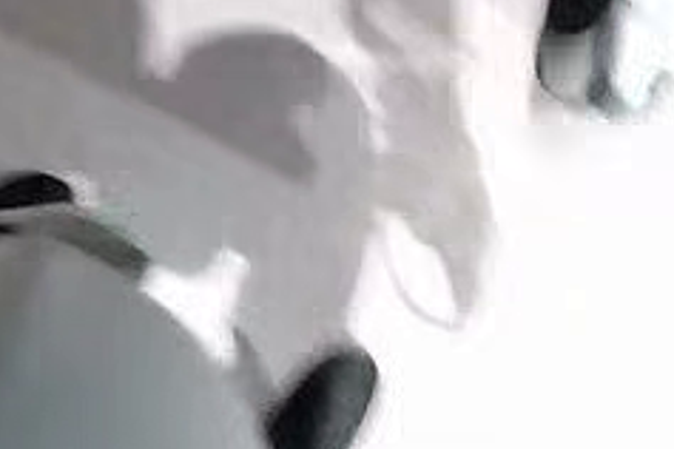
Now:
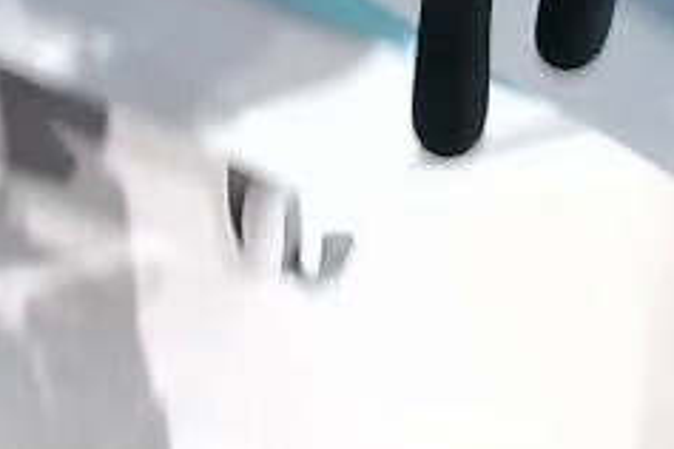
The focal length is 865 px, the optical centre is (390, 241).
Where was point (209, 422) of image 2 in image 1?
[500, 232]
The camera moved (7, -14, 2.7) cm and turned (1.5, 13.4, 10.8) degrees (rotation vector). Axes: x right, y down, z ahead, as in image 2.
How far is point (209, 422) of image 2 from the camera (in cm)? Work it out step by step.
Same point in image 1: (500, 232)
Lens distortion: small
With the camera's turn undone = (500, 232) rotated by (-1.5, -13.4, -10.8) degrees = (296, 253)
Parallax in y = 253 - 422 = -169 px
Pixels from centre = 253 - 241 = 12 px
Depth = (focal length · move down - pixels from centre · move ahead) / parallax = (865 · (-14) - 12 · 2.7) / (-169) = (-12110 - 32.4) / (-169) = -12142.4 / (-169) = 71.8 cm
